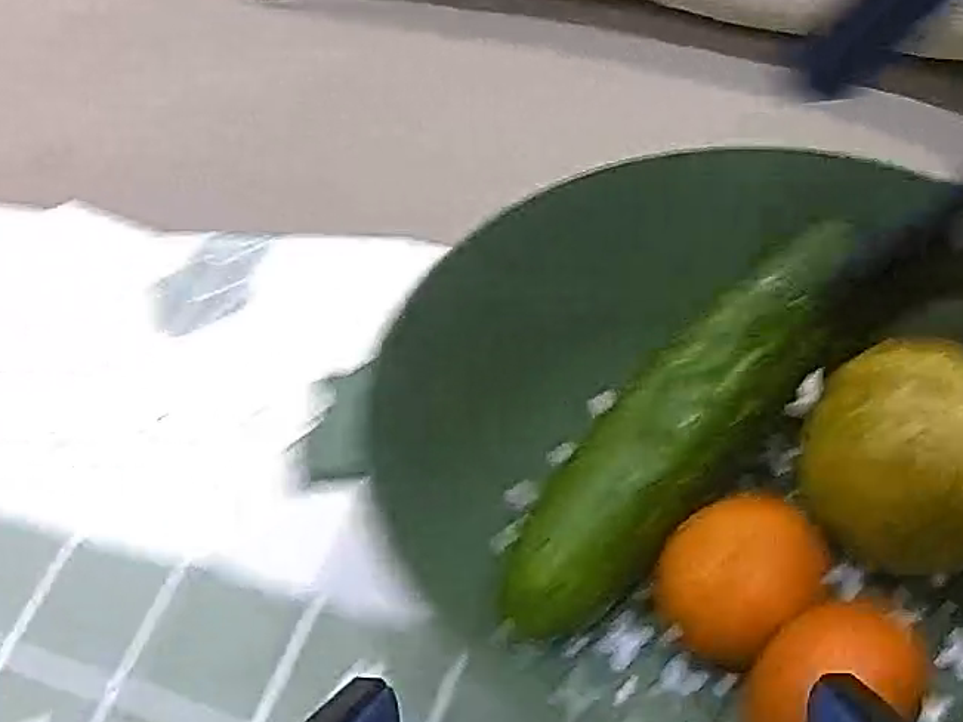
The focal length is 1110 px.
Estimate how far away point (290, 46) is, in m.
0.532
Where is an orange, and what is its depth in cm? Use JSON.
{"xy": [746, 567], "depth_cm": 27.3}
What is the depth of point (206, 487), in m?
0.346
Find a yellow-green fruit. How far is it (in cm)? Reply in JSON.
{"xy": [928, 459], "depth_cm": 27.0}
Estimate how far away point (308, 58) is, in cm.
52.3
